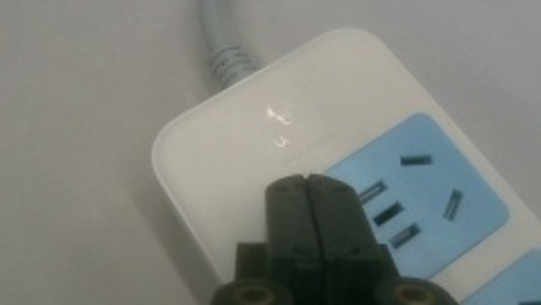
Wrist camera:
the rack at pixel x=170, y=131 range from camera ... not in the image
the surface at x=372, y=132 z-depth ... 4.8 in
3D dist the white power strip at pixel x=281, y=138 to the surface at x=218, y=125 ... 0.6 in
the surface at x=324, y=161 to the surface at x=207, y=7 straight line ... 2.8 in
